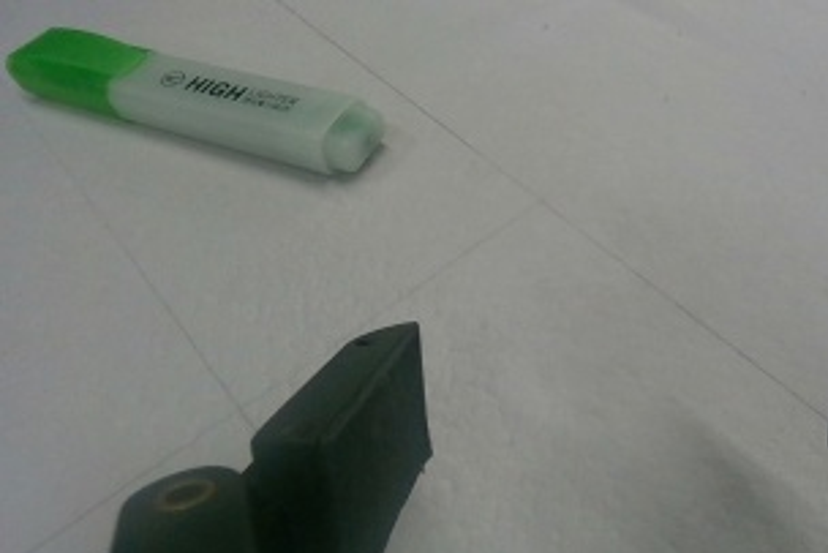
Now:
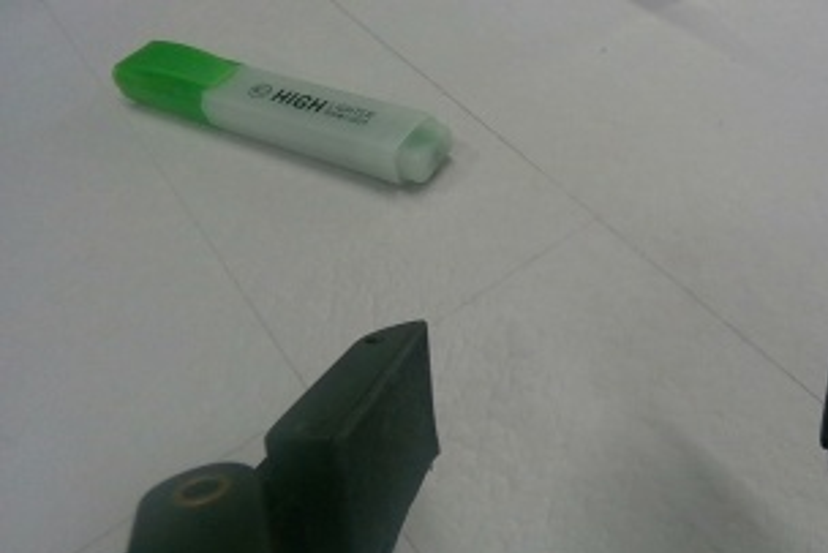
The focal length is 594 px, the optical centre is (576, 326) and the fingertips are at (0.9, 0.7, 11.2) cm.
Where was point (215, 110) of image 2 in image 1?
[124, 102]
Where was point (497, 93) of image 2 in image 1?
[432, 75]
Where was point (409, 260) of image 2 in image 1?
[342, 254]
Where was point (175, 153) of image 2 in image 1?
[82, 150]
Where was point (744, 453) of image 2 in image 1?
[701, 441]
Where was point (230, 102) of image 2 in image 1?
[140, 92]
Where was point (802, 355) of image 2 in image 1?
[758, 335]
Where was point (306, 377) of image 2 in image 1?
[231, 386]
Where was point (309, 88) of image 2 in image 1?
[226, 75]
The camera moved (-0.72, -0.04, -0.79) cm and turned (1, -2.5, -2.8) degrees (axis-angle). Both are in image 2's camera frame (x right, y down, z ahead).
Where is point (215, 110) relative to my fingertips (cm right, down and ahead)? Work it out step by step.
Match in image 1: (124, 102)
Lens distortion: small
With the camera's turn undone = (124, 102) rotated by (-1, 2.5, 2.8) degrees = (177, 100)
Disparity in x = 177 - 215 = -38 px
Pixels from centre = 177 - 576 = -399 px
Depth = (focal length * move right - pixels from centre * move ahead) / disparity = (594 * (-0.72) - (-399) * (-0.79)) / (-38) = (-427.68 - 315.21) / (-38) = -742.89 / (-38) = 19.5 cm
Right of the camera = (x - centre x) * depth / focal length = (215 - 576) * 19.5 / 594 = -11.9 cm
Down from the camera = (y - centre y) * depth / focal length = (110 - 326) * 19.5 / 594 = -7.1 cm
From the fingertips = (right, down, depth) - fingertips = (-11.9, -7.1, 19.5) - (0.9, 0.7, 11.2) = (-12.8, -7.8, 8.3) cm
Is that point where the fingertips would close? no
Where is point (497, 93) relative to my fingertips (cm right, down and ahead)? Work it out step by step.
Match in image 1: (432, 75)
Lens distortion: small
With the camera's turn undone = (432, 75) rotated by (-1, 2.5, 2.8) degrees = (472, 83)
Disparity in x = 472 - 497 = -25 px
Pixels from centre = 472 - 576 = -104 px
Depth = (focal length * move right - pixels from centre * move ahead) / disparity = (594 * (-0.72) - (-104) * (-0.79)) / (-25) = (-427.68 - 82.16) / (-25) = -509.84 / (-25) = 20.4 cm
Right of the camera = (x - centre x) * depth / focal length = (497 - 576) * 20.4 / 594 = -2.7 cm
Down from the camera = (y - centre y) * depth / focal length = (93 - 326) * 20.4 / 594 = -8.0 cm
From the fingertips = (right, down, depth) - fingertips = (-2.7, -8.0, 20.4) - (0.9, 0.7, 11.2) = (-3.6, -8.7, 9.2) cm
Is that point where the fingertips would close? no
